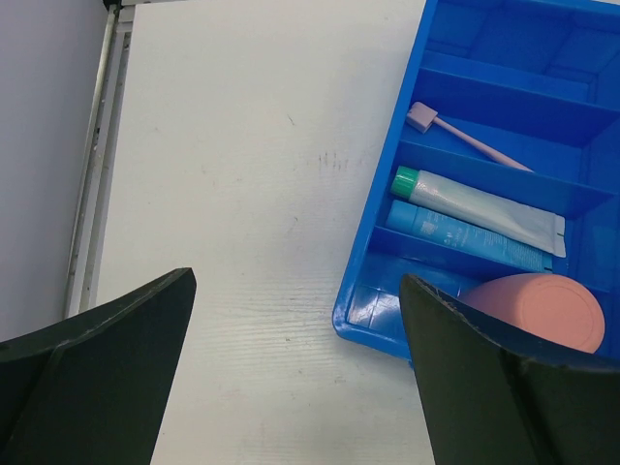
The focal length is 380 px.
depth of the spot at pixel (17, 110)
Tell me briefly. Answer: The spot at pixel (17, 110) lies at roughly 366 mm from the camera.
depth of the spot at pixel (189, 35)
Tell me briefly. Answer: The spot at pixel (189, 35) lies at roughly 457 mm from the camera.
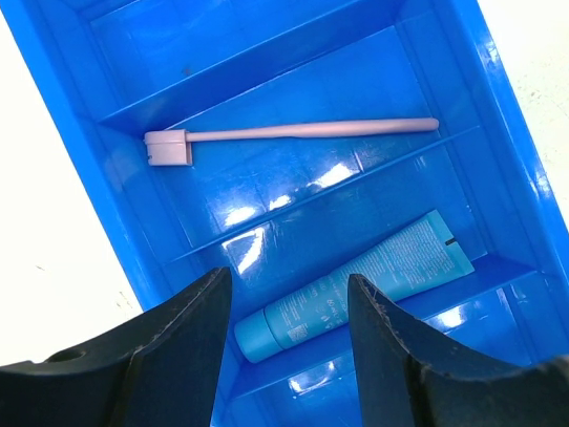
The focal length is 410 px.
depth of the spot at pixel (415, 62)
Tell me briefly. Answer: The spot at pixel (415, 62) lies at roughly 256 mm from the camera.
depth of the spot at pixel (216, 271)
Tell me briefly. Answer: The spot at pixel (216, 271) lies at roughly 142 mm from the camera.
